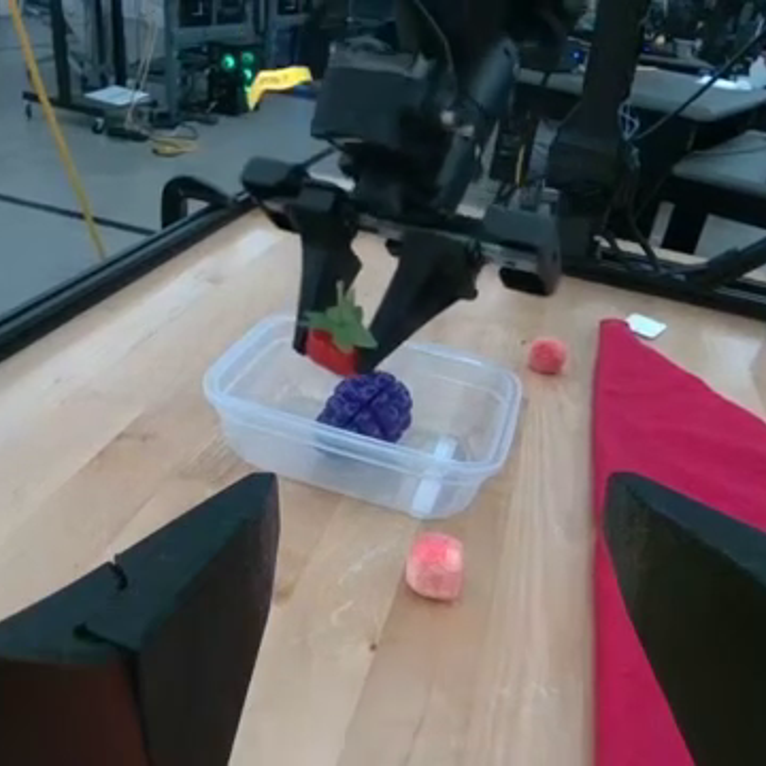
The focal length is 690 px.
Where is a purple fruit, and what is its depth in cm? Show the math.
Position in the image: (367, 411)
Endpoints: (333, 393), (409, 413)
Size in pixels = sqrt((409 - 333)^2 + (413 - 393)^2) = 79 px
Real size ≈ 4.7 cm
Depth = focal length * real size / size in pixels = 690 * 4.7 / 79 = 41.1 cm
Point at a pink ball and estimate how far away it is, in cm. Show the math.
Position in the image: (437, 552)
Endpoints: (430, 596), (440, 535)
Size in pixels = sqrt((440 - 430)^2 + (596 - 535)^2) = 62 px
Real size ≈ 2.9 cm
Depth = focal length * real size / size in pixels = 690 * 2.9 / 62 = 32.3 cm
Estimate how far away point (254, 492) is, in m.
0.097
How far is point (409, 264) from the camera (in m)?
0.339
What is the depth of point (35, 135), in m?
3.892
